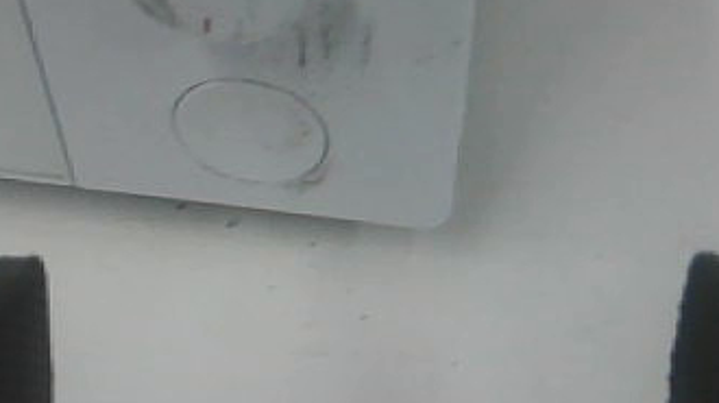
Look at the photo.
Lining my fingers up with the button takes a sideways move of 2.3 centimetres left.
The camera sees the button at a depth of 24.4 centimetres.
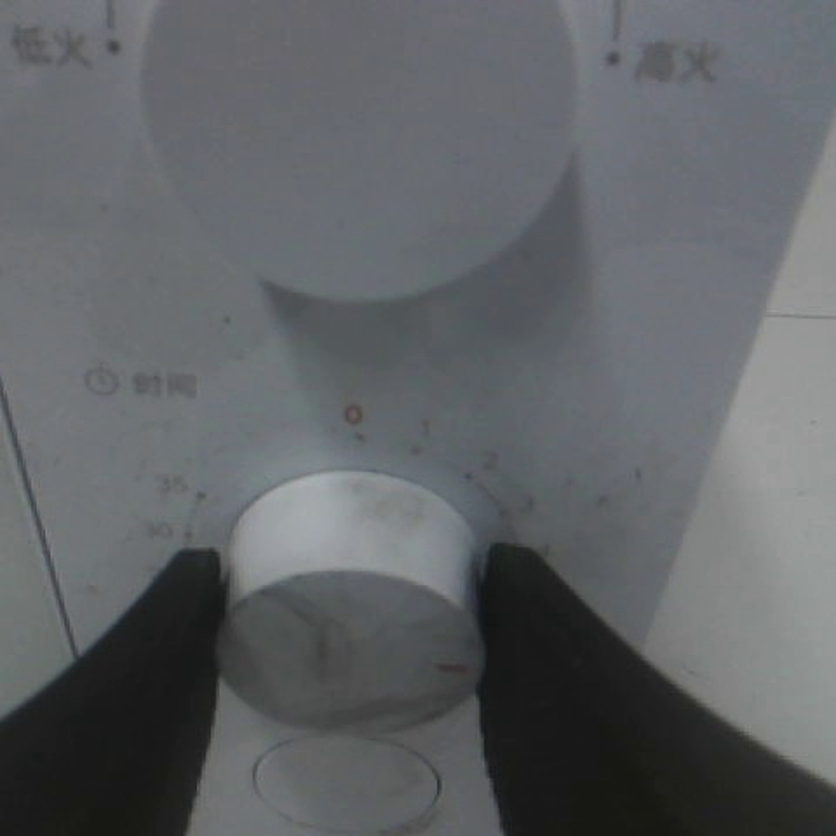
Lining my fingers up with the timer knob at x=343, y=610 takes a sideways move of 0.1 centimetres left.
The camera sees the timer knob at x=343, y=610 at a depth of 11.0 centimetres.
